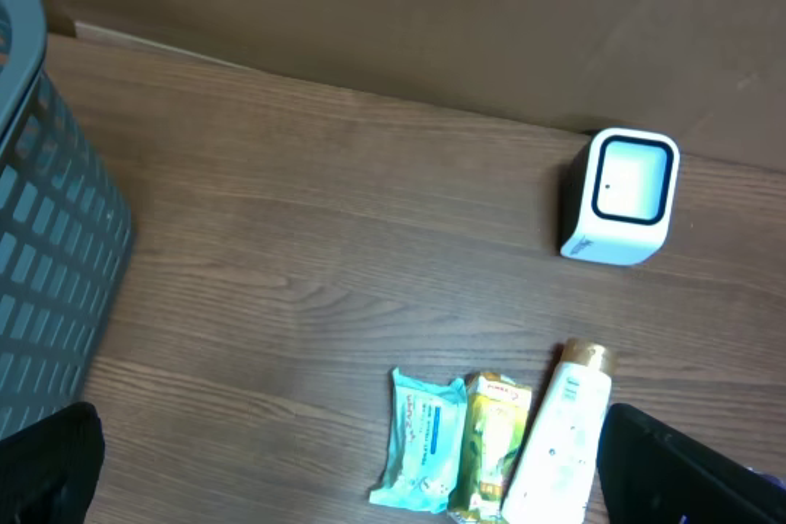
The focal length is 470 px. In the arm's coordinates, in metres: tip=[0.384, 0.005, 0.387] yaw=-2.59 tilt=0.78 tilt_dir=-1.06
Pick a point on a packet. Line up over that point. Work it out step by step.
Packet: pixel (419, 478)
Going straight down, the gripper lands at: (323, 423)
Gap right in the picture ≈ 0.088 m
Gap up in the picture ≈ -0.047 m
Picture right, in the arm's axes = (cos(yaw), sin(yaw)) = (cos(-2.59), sin(-2.59)) = (-0.852, -0.524)
Picture up, in the arm's axes = (-sin(yaw), cos(yaw)) = (0.524, -0.852)
Move = gap right × picture right + gap up × picture up = 0.088 × (-0.852, -0.524) + (-0.047) × (0.524, -0.852) = (-0.100, -0.006) m
Target = tip + move = (0.384, 0.005) + (-0.100, -0.006) = (0.284, -0.001) m
Length of the move = √((-0.100)² + (-0.006)²) = 0.100 m
Lined up to begin with (within 0.02 m)? 0.100 ≥ 0.02, so no
